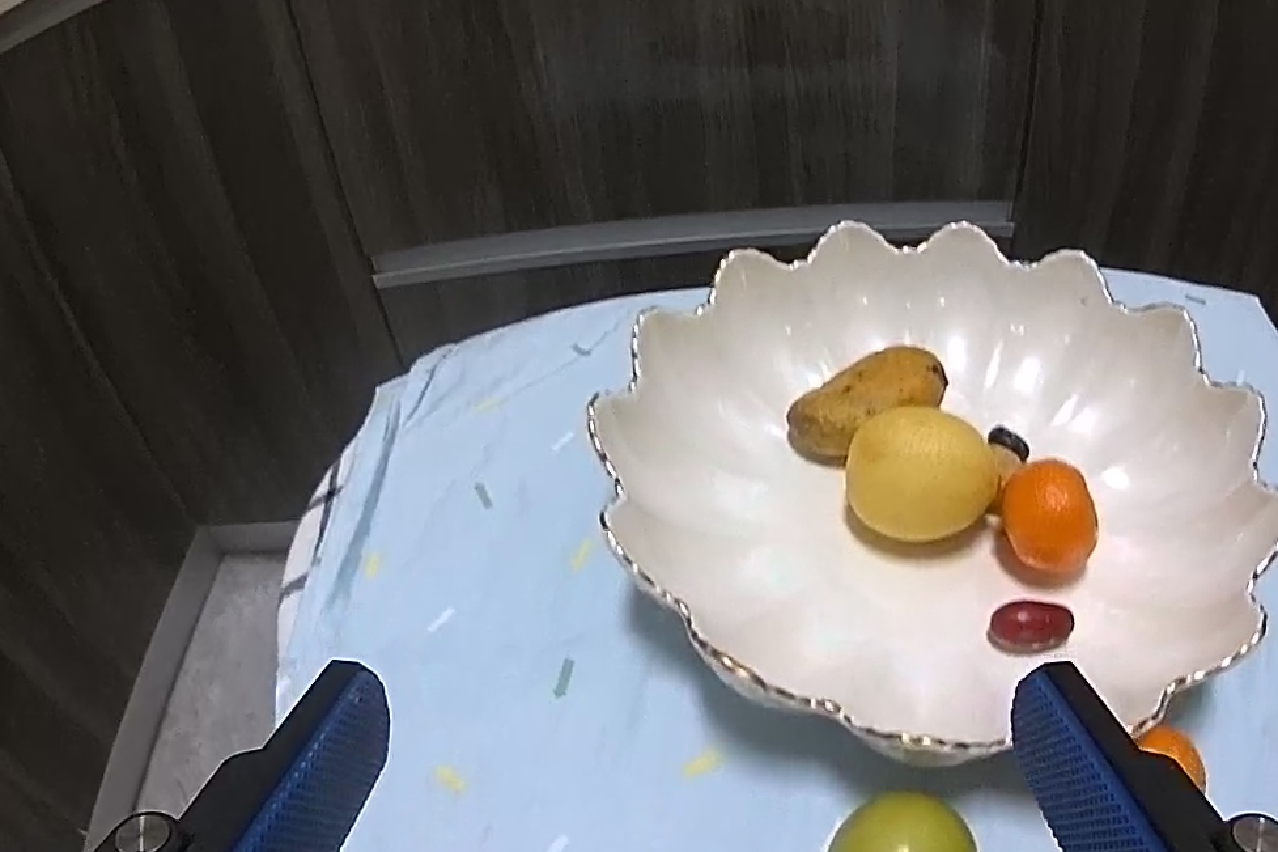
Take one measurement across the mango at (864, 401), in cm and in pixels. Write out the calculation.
True size ≈ 7.7 cm
Opposite edges: (793, 443), (937, 360)
Apparent size = sqrt((937 - 793)^2 + (443 - 360)^2) = 166 px
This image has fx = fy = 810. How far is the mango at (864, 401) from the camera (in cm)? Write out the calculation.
Depth = focal length * true size / apparent size = 810 * 7.7 / 166 = 37.6 cm
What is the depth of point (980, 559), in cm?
32.1
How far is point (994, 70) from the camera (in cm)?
56.7
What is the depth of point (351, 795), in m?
0.09
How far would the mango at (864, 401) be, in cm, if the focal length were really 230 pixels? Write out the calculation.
Depth = focal length * true size / apparent size = 230 * 7.7 / 166 = 10.7 cm
